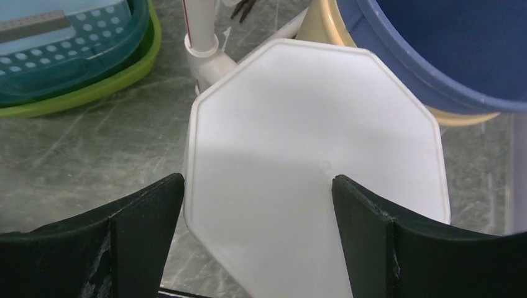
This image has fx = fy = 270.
- Looking at the image, is the green tray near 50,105 situated on the gripper's left or right?
1) left
2) right
- 1
- Quick one: is the blue container near 449,43 leftward of the tool tip?
1) No
2) Yes
- 1
- Report the distance the green tray lies ahead of the fingertips along the gripper's heading.
1) 33mm
2) 56mm
3) 97mm
4) 167mm
- 4
